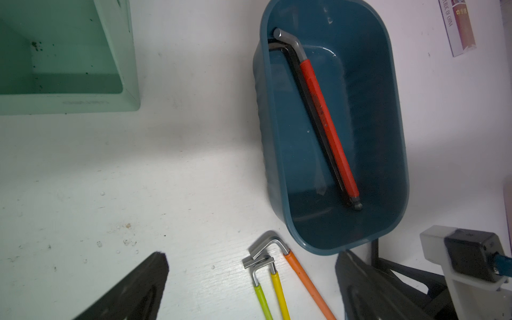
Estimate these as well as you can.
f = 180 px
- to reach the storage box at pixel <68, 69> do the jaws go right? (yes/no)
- No.
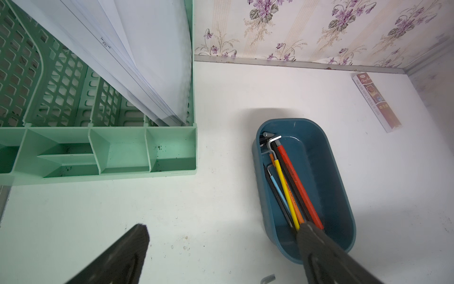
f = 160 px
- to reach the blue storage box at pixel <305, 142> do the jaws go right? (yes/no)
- Yes.
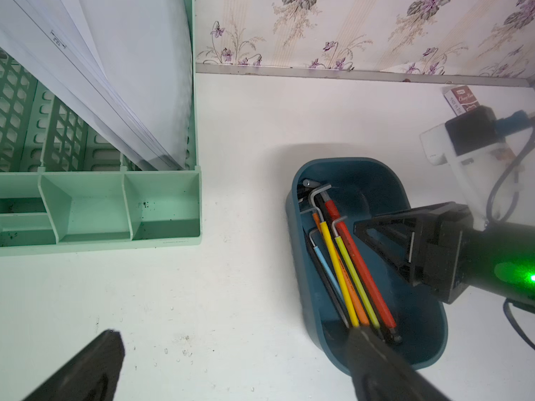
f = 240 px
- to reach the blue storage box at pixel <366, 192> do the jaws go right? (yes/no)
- Yes.
